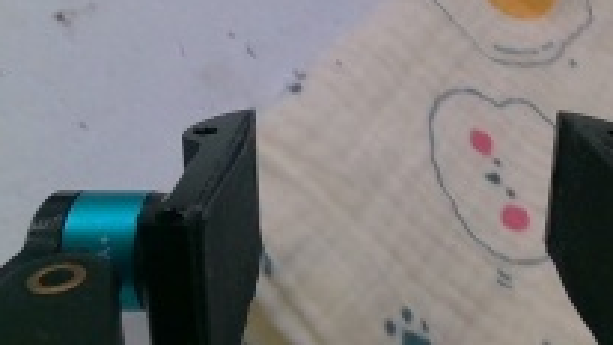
From this vantage point, how far off is the cloth at (543, 72)?
Answer: 20.7 cm
Let me know the depth of the surface at (212, 185).
Answer: 8.0 cm
Report the depth value at the surface at (248, 46).
Answer: 20.5 cm
Find the distance between the surface at (120, 111) and the camera.
Answer: 18.4 cm
For this image, determine the depth of the surface at (171, 209).
Answer: 7.5 cm
